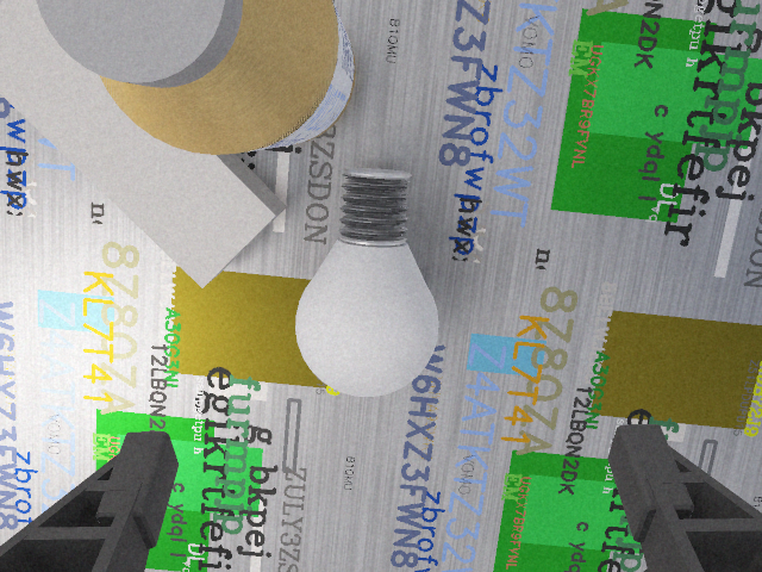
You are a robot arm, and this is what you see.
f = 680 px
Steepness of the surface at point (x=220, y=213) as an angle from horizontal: 0°
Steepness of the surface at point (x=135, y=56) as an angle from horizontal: 0°
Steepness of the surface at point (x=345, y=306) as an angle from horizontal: 33°
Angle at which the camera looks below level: 77°
